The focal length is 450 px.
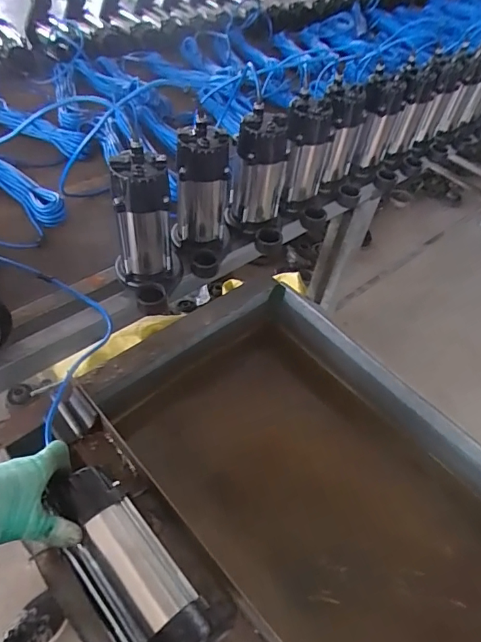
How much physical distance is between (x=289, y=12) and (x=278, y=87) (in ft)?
2.120

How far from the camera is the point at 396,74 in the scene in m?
0.980

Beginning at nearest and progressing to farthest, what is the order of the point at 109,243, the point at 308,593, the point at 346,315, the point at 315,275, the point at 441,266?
the point at 308,593
the point at 109,243
the point at 315,275
the point at 346,315
the point at 441,266

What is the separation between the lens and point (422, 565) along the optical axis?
2.455ft

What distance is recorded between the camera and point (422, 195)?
7.519 feet

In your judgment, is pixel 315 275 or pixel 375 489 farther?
pixel 315 275

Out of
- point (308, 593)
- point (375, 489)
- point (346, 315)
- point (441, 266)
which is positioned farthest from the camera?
point (441, 266)

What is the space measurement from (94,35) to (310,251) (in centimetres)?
114.3

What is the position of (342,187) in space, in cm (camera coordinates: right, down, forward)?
(23.1, -30.2, 101.7)

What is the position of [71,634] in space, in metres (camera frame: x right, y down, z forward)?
(-0.416, 0.771, 1.104)

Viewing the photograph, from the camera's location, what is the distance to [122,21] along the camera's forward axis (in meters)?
1.397

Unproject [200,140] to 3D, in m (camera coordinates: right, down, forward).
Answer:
(-0.066, -0.299, 0.743)

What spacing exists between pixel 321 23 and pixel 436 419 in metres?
1.523

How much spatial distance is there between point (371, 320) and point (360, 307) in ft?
0.244

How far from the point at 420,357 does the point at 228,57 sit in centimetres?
129.6

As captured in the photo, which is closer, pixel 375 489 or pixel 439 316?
pixel 375 489

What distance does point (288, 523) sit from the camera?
750 mm

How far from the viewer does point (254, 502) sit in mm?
754

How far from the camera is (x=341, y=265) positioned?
54.00 inches

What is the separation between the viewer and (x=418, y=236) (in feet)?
6.171

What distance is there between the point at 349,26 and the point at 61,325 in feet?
5.098

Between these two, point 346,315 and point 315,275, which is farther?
point 346,315

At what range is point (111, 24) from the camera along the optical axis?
1.351 meters
